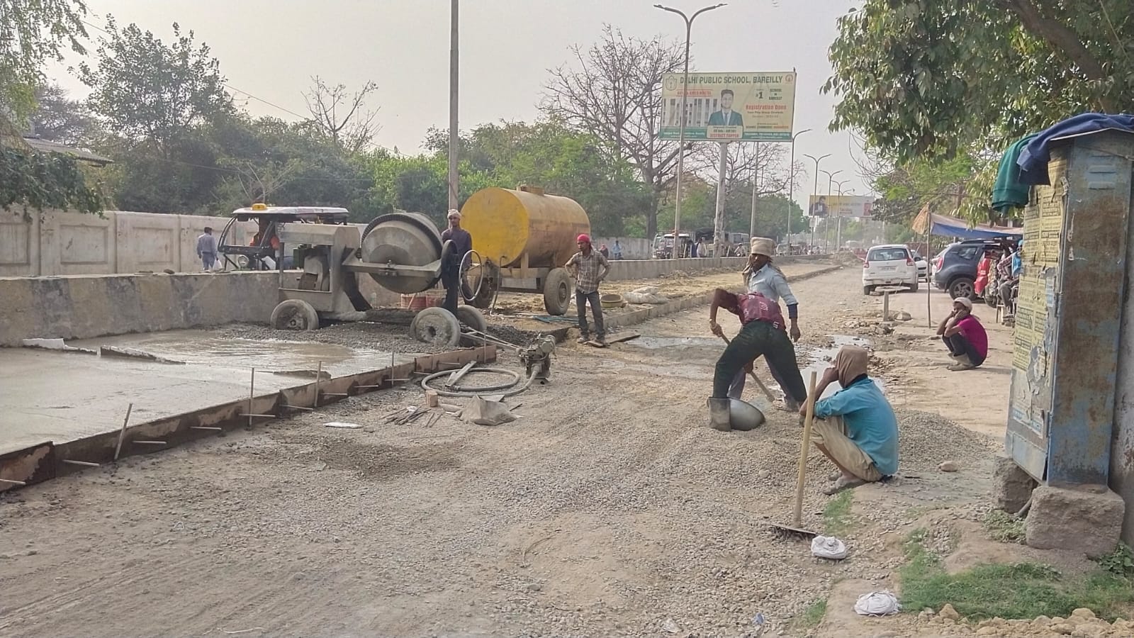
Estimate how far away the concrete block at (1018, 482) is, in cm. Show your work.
Opposite edges: (1009, 458), (1009, 513)
Physical span ≈ 29.4 cm
Span in the image = 513 − 458 = 55 px
Focal length ≈ 880 px
Depth = focal length × physical span / span in the image = 880 × 29.4 / 55 = 470.4 cm
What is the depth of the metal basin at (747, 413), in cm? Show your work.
Opposite edges: (729, 416), (765, 416)
Physical span ≈ 29.7 cm
Span in the image = 765 − 729 = 36 px
Depth = focal length × physical span / span in the image = 880 × 29.7 / 36 = 726.0 cm
